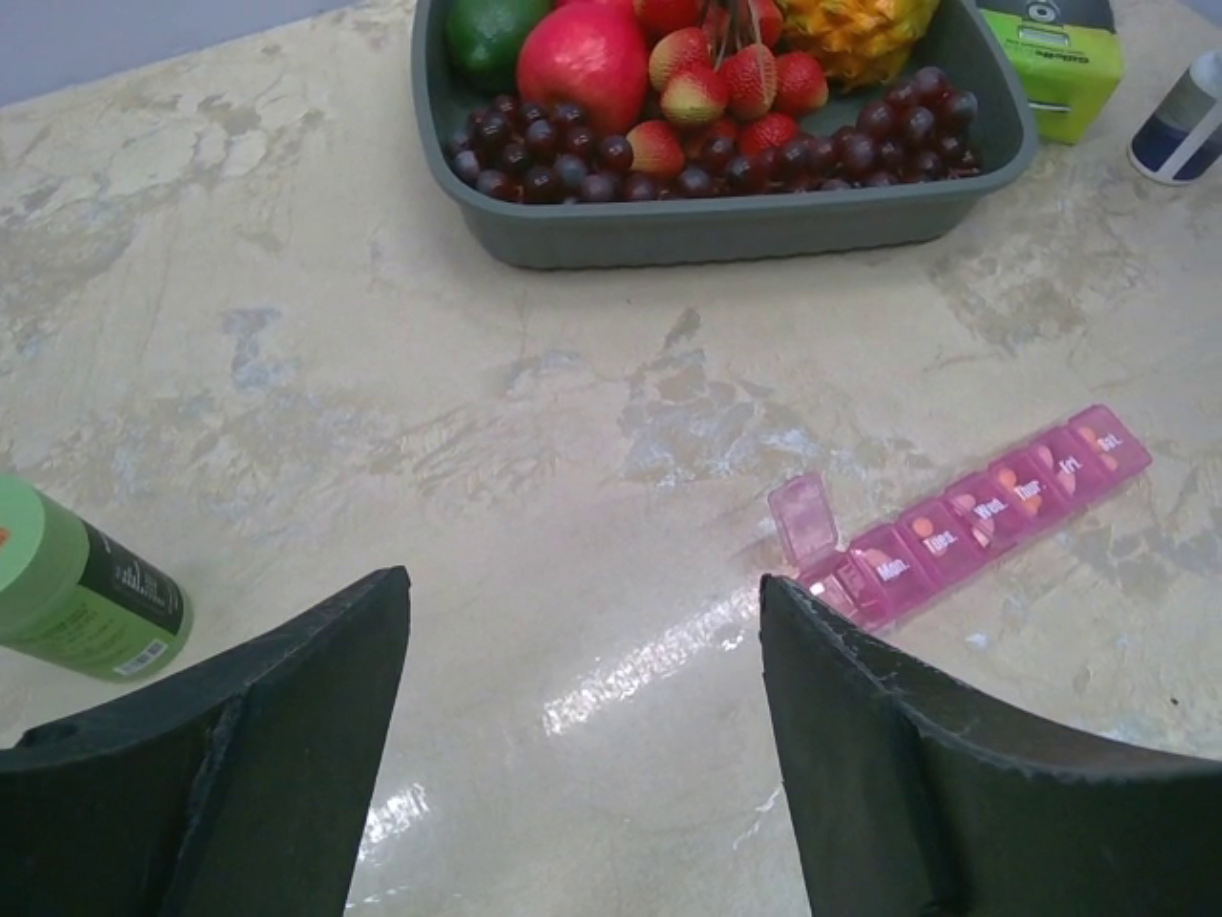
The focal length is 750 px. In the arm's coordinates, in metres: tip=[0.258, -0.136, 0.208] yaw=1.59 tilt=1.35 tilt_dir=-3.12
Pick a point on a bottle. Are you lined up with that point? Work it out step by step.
Bottle: at (86, 610)
Spot straight below the gripper: (593, 743)
Offset right in the picture ≈ -0.183 m
Offset up in the picture ≈ 0.034 m
Picture right, in the arm's axes = (cos(yaw), sin(yaw)) = (cos(1.59), sin(1.59)) = (-0.019, 1.000)
Picture up, in the arm's axes = (-sin(yaw), cos(yaw)) = (-1.000, -0.019)
Move = offset right * picture right + offset up * picture up = -0.183 * (-0.019, 1.000) + 0.034 * (-1.000, -0.019) = (-0.031, -0.184) m
Goal = tip + move = (0.258, -0.136) + (-0.031, -0.184) = (0.227, -0.320) m
Length of the move = sqrt((-0.031)^2 + (-0.184)^2) = 0.187 m
Lined up (within 0.02 m)? 0.187 >= 0.02, so no
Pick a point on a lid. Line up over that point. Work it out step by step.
Lid: at (799, 507)
Spot straight below the gripper: (593, 743)
Offset right in the picture ≈ 0.091 m
Offset up in the picture ≈ 0.094 m
Picture right, in the arm's axes = (cos(yaw), sin(yaw)) = (cos(1.59), sin(1.59)) = (-0.019, 1.000)
Picture up, in the arm's axes = (-sin(yaw), cos(yaw)) = (-1.000, -0.019)
Move = offset right * picture right + offset up * picture up = 0.091 * (-0.019, 1.000) + 0.094 * (-1.000, -0.019) = (-0.096, 0.089) m
Goal = tip + move = (0.258, -0.136) + (-0.096, 0.089) = (0.162, -0.047) m
Length of the move = sqrt((-0.096)^2 + 0.089^2) = 0.131 m
Lined up before the move (within 0.02 m)? 0.131 >= 0.02, so no
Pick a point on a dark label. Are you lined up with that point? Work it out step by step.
Dark label: at (117, 574)
Spot straight below the gripper: (593, 743)
Offset right in the picture ≈ -0.181 m
Offset up in the picture ≈ 0.049 m
Picture right, in the arm's axes = (cos(yaw), sin(yaw)) = (cos(1.59), sin(1.59)) = (-0.019, 1.000)
Picture up, in the arm's axes = (-sin(yaw), cos(yaw)) = (-1.000, -0.019)
Move = offset right * picture right + offset up * picture up = -0.181 * (-0.019, 1.000) + 0.049 * (-1.000, -0.019) = (-0.046, -0.182) m
Goal = tip + move = (0.258, -0.136) + (-0.046, -0.182) = (0.212, -0.318) m
Length of the move = sqrt((-0.046)^2 + (-0.182)^2) = 0.188 m
Lined up (within 0.02 m)? 0.188 >= 0.02, so no
